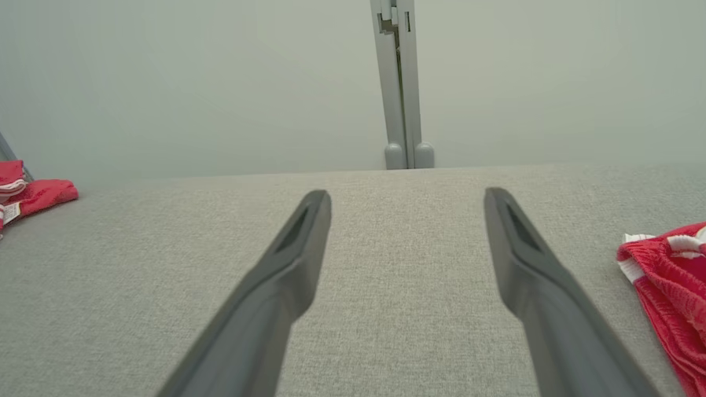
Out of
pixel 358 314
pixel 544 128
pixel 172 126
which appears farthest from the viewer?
pixel 172 126

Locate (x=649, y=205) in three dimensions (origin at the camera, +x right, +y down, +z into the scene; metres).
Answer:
(0.285, 0.008, 0.346)

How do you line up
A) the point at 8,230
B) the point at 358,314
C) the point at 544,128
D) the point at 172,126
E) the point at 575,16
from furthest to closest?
1. the point at 172,126
2. the point at 544,128
3. the point at 575,16
4. the point at 8,230
5. the point at 358,314

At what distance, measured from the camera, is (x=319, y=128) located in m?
0.826

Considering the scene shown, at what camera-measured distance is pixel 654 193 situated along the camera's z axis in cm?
36.1

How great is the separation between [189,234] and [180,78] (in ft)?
1.751

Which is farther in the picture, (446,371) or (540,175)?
(540,175)

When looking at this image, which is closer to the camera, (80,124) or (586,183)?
(586,183)

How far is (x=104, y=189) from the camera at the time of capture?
1.832 ft

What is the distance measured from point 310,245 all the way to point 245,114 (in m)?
0.803

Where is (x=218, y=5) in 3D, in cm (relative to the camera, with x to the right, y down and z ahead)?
(-25.1, -36.2, 72.0)

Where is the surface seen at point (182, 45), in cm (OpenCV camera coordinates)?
(-33.8, -30.4, 78.0)

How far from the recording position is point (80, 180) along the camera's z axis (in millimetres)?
1026

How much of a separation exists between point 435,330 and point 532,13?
59.1 centimetres

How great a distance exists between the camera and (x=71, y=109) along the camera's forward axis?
91.6 cm

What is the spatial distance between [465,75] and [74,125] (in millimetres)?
894

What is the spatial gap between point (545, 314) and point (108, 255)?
434mm

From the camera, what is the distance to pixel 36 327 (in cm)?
33.7

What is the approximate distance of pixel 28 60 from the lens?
0.864 meters

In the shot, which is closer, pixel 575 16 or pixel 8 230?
pixel 8 230

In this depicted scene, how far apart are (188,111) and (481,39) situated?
0.628m

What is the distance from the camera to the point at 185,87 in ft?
2.724

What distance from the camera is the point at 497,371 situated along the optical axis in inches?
9.44
